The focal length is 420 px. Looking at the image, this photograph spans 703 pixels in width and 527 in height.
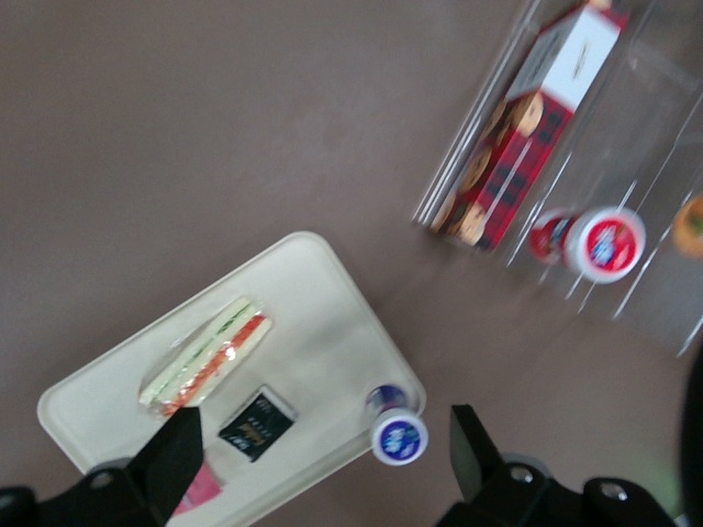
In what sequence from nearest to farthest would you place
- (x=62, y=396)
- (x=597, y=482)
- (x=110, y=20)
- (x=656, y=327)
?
(x=597, y=482) < (x=110, y=20) < (x=62, y=396) < (x=656, y=327)

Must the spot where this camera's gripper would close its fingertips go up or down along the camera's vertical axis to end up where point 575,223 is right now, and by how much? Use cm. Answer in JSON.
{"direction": "up", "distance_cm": 8.6}

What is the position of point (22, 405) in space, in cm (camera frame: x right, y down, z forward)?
(-38.0, 16.2, 47.8)

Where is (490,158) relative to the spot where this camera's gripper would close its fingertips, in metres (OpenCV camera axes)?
(0.133, -0.151, 0.235)

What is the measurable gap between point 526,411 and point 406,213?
0.29 meters

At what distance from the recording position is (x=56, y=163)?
446 mm

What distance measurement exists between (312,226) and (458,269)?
175mm

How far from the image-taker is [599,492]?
89 mm

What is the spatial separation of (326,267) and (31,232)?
322mm

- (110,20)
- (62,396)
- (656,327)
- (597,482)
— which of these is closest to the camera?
(597,482)

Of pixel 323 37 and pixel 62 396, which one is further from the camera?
pixel 62 396

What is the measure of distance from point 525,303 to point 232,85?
16.26 inches

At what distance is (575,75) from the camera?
14.21 inches

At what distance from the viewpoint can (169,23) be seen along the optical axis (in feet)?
1.43

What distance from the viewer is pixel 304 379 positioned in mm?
495

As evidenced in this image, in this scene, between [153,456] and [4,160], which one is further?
[4,160]

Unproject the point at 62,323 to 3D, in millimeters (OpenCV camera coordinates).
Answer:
(-329, 66, 469)

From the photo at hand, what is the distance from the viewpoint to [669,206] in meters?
0.50

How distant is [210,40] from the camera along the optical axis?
0.44 m

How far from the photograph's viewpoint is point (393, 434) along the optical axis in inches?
16.65

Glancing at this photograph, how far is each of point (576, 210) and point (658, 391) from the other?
0.26m

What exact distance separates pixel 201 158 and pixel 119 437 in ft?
1.10

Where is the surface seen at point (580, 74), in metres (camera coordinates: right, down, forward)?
(0.193, -0.164, 0.361)

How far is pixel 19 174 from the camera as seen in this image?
444mm

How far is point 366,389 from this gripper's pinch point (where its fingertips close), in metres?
0.36

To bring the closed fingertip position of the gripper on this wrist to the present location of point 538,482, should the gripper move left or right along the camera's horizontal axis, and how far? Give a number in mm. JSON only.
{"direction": "right", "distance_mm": 50}
